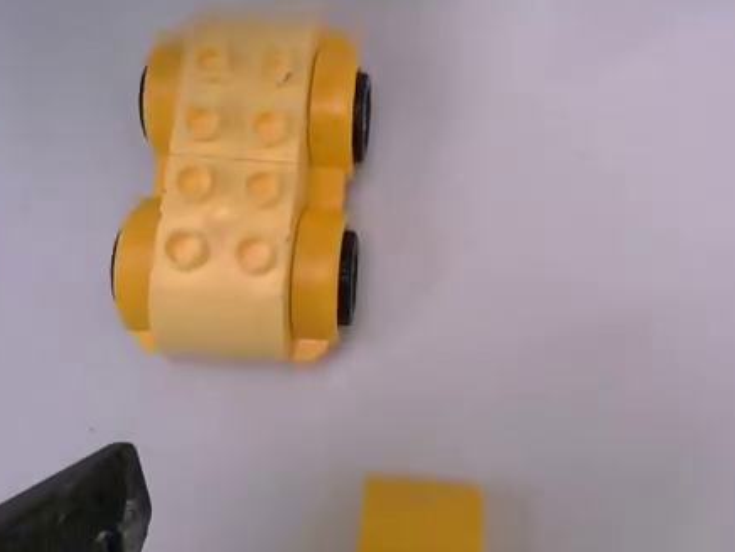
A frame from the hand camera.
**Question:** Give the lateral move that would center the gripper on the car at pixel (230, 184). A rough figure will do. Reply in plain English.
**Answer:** The side offset from the fingertips to the car at pixel (230, 184) works out to 6 centimeters to the left.

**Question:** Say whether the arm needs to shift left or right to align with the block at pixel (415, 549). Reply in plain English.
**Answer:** Compared with the jaws, the block at pixel (415, 549) is off to the left.

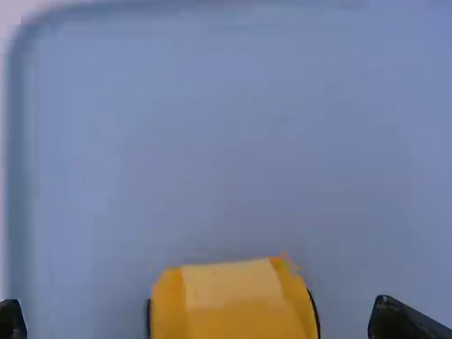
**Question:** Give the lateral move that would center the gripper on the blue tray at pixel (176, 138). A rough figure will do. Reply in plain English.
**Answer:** The side offset from the fingertips to the blue tray at pixel (176, 138) works out to 1 centimeter to the left.

